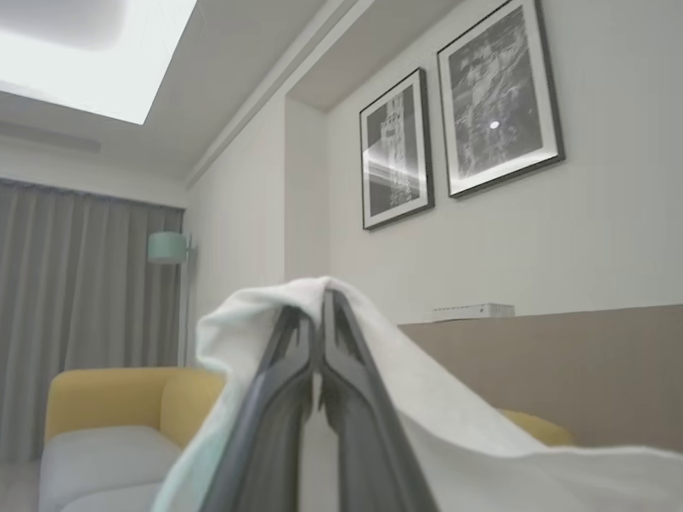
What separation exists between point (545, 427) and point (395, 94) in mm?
1437

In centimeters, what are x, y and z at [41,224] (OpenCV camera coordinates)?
(-234.9, -25.0, 307.0)

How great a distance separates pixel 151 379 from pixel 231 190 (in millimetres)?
1311

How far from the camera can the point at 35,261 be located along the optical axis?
9.861 ft

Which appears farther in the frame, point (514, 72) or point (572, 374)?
point (514, 72)

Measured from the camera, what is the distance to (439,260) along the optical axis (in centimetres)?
155.4

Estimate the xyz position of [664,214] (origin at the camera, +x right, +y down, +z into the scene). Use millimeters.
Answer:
(762, -98, 1009)

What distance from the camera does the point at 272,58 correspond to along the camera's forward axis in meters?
2.221

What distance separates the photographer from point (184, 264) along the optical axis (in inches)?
137.73

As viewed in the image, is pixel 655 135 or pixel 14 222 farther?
pixel 14 222

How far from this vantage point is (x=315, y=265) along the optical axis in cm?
210.7

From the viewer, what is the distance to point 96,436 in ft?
6.321

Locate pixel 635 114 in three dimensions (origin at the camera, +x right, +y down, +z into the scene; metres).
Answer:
(0.741, -0.358, 1.082)

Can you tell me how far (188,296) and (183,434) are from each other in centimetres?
153.0

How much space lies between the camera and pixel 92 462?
1510mm

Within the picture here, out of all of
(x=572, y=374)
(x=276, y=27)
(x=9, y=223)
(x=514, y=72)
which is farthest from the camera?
(x=9, y=223)

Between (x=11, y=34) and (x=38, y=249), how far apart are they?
162.8 centimetres

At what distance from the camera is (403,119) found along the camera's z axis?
5.746ft

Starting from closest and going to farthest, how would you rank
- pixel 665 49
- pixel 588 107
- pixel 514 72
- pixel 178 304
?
pixel 665 49, pixel 588 107, pixel 514 72, pixel 178 304

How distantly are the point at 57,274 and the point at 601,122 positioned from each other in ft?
11.614

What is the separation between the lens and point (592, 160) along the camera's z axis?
115.7 centimetres

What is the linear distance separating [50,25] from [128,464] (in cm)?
212.3
